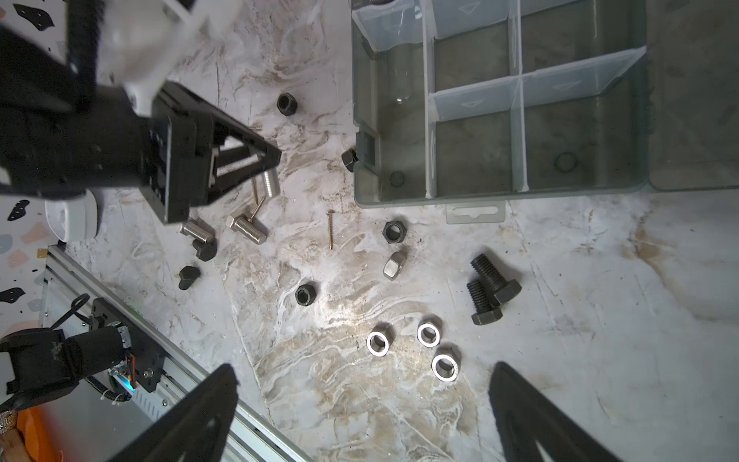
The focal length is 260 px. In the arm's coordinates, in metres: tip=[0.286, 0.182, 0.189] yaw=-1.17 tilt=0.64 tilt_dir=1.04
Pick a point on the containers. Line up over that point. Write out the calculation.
Containers: at (429, 119)
Going straight down, the gripper lands at: (433, 289)
Error right in the picture ≈ 0.007 m
Error up in the picture ≈ 0.134 m
Picture right, in the arm's axes = (cos(yaw), sin(yaw)) = (cos(-1.17), sin(-1.17)) = (0.390, -0.921)
Picture up, in the arm's axes = (-sin(yaw), cos(yaw)) = (0.921, 0.390)
Move = error right × picture right + error up × picture up = 0.007 × (0.390, -0.921) + 0.134 × (0.921, 0.390) = (0.126, 0.046) m
Target = tip + move = (0.286, 0.182) + (0.126, 0.046) = (0.412, 0.228) m
Length of the move = √(0.126² + 0.046²) = 0.134 m
Lined up already (within 0.02 m)? 0.134 ≥ 0.02, so no
